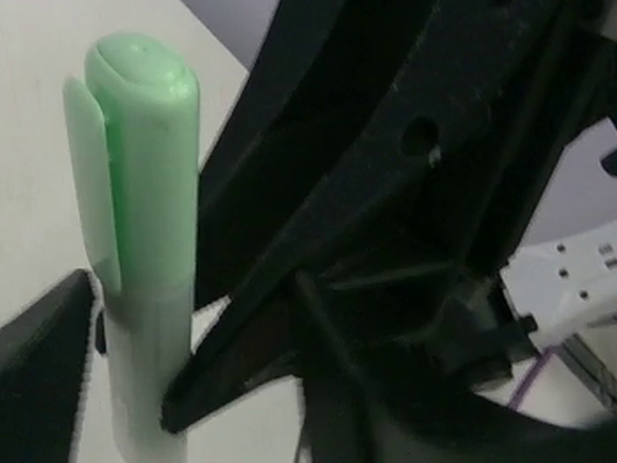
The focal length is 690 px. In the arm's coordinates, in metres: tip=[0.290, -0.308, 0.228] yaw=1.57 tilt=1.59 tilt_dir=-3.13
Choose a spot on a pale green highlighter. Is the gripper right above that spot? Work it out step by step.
Pale green highlighter: pixel (135, 110)
Going straight down, the gripper lands at: (185, 317)
Error right in the image ~ -0.044 m
Error up in the image ~ -0.005 m, ignoring height (the point only appears above the landing spot because of the viewpoint)
Image right, in the arm's axes = (cos(yaw), sin(yaw)) = (cos(1.57), sin(1.57)) = (0.001, 1.000)
Image up, in the arm's axes = (-sin(yaw), cos(yaw)) = (-1.000, 0.001)
Move = error right * image right + error up * image up = -0.044 * (0.001, 1.000) + (-0.005) * (-1.000, 0.001) = (0.005, -0.044) m
Goal = tip + move = (0.290, -0.308) + (0.005, -0.044) = (0.295, -0.352) m
Length of the move = sqrt(0.005**2 + (-0.044)**2) = 0.044 m
Lined up (within 0.02 m)? 0.044 >= 0.02, so no
